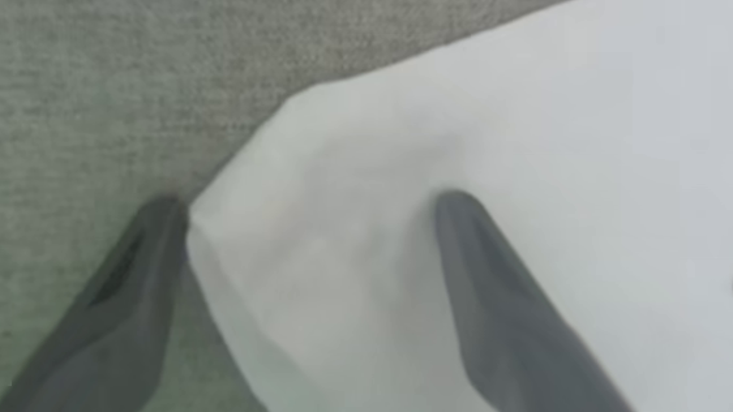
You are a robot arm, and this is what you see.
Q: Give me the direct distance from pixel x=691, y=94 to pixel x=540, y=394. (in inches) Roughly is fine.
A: 3 inches
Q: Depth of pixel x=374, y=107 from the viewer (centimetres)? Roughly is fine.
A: 10 centimetres
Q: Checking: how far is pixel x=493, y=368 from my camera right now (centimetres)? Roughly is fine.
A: 8 centimetres
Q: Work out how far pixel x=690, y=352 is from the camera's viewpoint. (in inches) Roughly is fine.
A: 5 inches
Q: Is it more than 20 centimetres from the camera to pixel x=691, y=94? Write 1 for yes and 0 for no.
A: 0
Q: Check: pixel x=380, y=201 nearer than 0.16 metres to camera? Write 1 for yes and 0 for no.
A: 1
